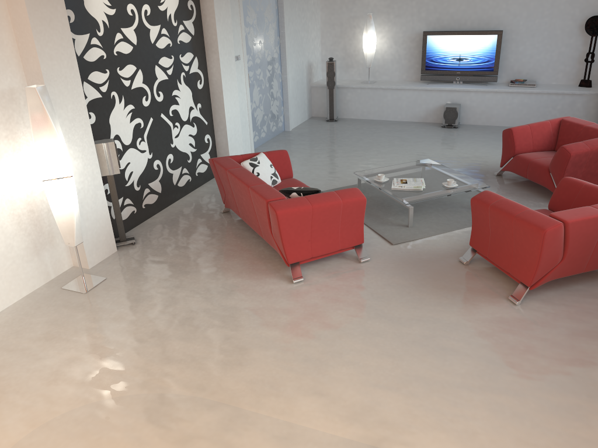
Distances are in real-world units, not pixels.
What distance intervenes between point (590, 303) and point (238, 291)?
2.87 metres

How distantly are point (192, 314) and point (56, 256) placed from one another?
1609 mm

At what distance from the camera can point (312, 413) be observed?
125 inches

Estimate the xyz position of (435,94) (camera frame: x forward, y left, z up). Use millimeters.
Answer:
(9400, -2475, 2348)

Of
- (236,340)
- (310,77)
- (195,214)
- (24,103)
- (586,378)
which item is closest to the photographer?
(586,378)

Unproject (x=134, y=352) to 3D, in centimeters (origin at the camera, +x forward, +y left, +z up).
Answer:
(381, 121, -94)

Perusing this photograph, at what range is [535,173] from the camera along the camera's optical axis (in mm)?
6104

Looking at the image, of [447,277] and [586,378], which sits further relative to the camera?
[447,277]

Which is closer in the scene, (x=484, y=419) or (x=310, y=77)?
(x=484, y=419)

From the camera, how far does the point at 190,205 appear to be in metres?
6.39

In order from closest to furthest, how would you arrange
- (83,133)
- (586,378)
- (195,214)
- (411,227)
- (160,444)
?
(160,444) → (586,378) → (83,133) → (411,227) → (195,214)

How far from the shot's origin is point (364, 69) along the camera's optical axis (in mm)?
10317

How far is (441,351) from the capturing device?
367 centimetres

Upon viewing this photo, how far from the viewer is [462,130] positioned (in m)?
9.04

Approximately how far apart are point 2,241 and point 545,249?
14.3ft

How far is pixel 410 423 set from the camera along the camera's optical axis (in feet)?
10.1

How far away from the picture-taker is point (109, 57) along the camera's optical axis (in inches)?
204

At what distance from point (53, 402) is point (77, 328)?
0.83 m

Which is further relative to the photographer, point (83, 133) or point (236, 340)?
point (83, 133)

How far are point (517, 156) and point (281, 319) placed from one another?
4.00m

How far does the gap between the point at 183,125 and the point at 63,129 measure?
6.85 ft

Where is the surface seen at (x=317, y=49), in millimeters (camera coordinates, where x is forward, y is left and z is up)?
(10293, -366, 3465)

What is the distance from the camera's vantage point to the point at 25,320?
167 inches
